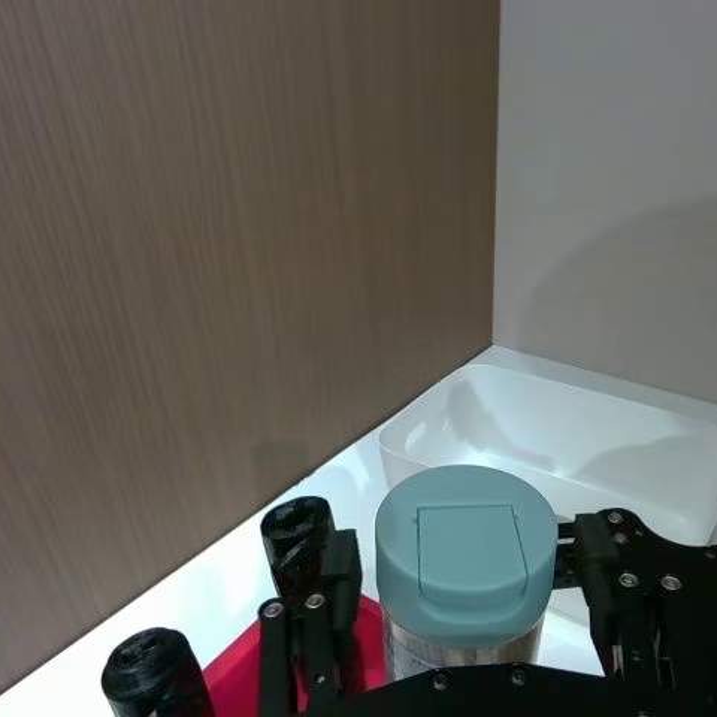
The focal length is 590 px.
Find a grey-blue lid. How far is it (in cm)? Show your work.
Pixel: (465, 534)
Edges: (466, 466), (466, 646)
Size in the image = 646 - 466 = 180 px
Real size ≈ 5.0 cm
Distance = focal length × real size / size in the image = 590 × 5.0 / 180 = 16.4 cm
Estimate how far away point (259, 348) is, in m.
0.581
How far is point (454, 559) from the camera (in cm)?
16.3
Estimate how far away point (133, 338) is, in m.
0.470
